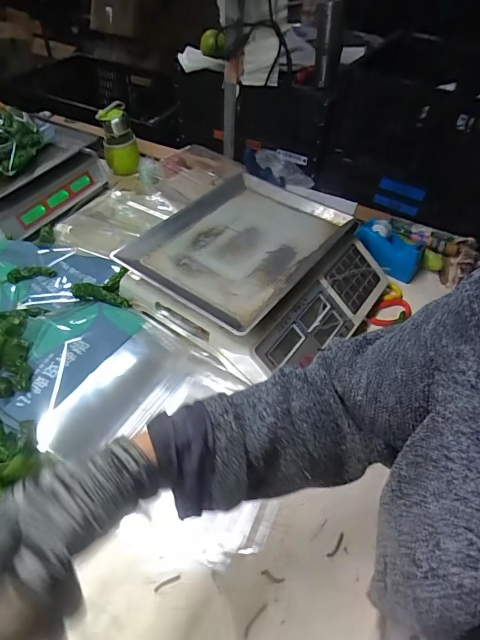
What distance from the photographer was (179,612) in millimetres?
422

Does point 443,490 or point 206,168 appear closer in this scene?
point 443,490

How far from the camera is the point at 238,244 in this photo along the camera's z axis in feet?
2.168

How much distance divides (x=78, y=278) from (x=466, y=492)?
2.211ft

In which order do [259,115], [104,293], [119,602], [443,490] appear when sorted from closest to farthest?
[443,490] < [119,602] < [104,293] < [259,115]

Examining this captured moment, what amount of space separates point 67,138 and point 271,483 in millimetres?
855

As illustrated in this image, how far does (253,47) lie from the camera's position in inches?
31.73

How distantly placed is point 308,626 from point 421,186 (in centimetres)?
82.4

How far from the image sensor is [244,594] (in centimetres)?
43.6

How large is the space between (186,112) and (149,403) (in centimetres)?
76.3

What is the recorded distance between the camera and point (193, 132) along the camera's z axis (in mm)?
1031

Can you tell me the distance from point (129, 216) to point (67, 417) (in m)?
0.506

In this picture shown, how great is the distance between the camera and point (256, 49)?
80.9 cm

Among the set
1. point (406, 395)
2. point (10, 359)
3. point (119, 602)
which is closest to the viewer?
point (406, 395)

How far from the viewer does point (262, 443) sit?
30.1 centimetres

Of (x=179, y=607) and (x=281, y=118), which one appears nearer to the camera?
(x=179, y=607)

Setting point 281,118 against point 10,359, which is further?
point 281,118

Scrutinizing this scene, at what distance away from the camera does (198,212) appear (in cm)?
70.2

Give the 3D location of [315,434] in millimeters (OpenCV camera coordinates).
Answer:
(63, 95, 327)

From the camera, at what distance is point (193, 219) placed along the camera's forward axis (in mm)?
693

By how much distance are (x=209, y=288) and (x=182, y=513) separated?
34.2 cm

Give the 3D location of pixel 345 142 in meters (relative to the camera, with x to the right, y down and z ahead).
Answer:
(0.240, -0.407, 0.903)

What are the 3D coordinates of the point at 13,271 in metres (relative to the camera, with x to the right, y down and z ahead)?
(-0.407, -0.087, 0.709)
